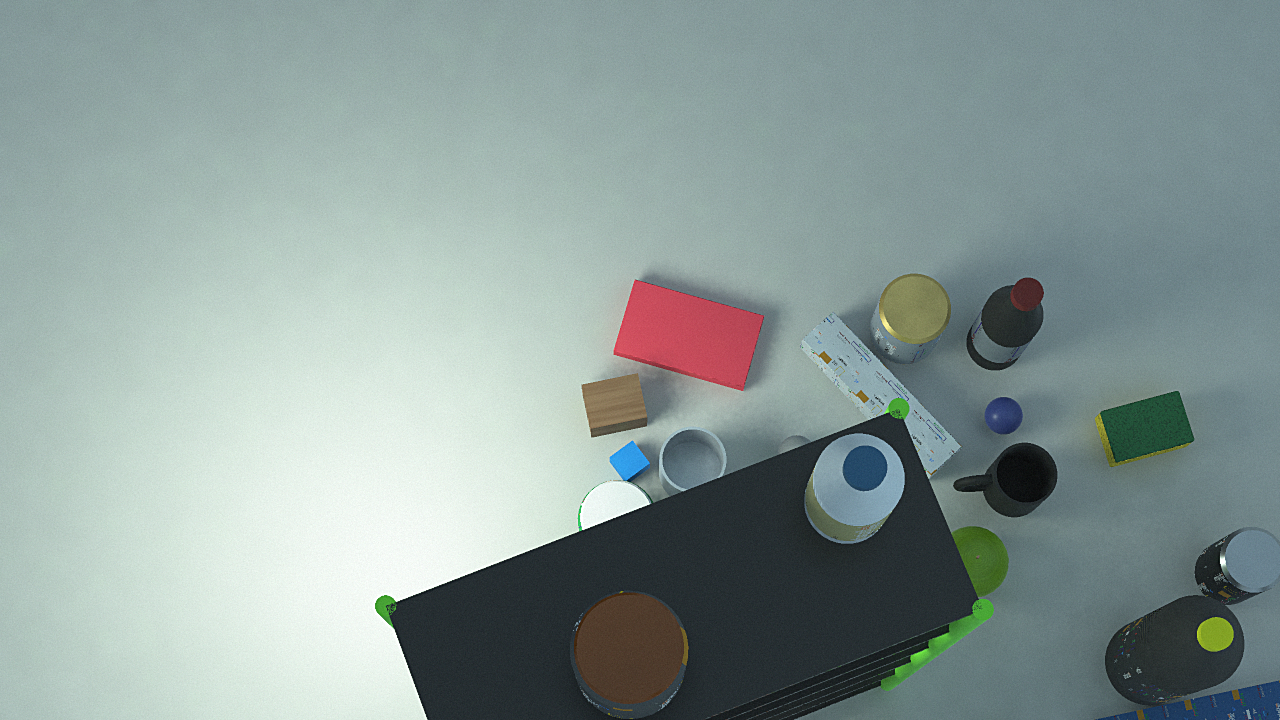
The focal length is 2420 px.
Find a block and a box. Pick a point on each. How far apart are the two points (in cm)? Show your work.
Block: at (614, 405), depth ≈ 251.2 cm
Box: at (688, 335), depth ≈ 255.9 cm
Difference in the image plane ≈ 10.7 cm
Depth difference = 255.9 - 251.2 = 4.7 cm
Straight-line distance = sqrt(difference in the image plane^2 + depth difference^2) = sqrt(10.7^2 + 4.7^2) = 11.7 cm
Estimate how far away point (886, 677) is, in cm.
235.4
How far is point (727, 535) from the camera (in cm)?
181.6
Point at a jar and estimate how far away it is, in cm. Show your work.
Position in the image: (629, 654)
Edge pixels: (570, 655), (687, 655)
Span in pixels = 687 - 570 = 117 px
Physical span ≈ 8.0 cm
Distance from the camera = focal length * physical span / span in pixels = 2420 * 8.0 / 117 = 165.5 cm
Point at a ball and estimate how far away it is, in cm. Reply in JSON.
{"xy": [1003, 415], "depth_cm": 252.4}
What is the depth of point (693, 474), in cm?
254.7
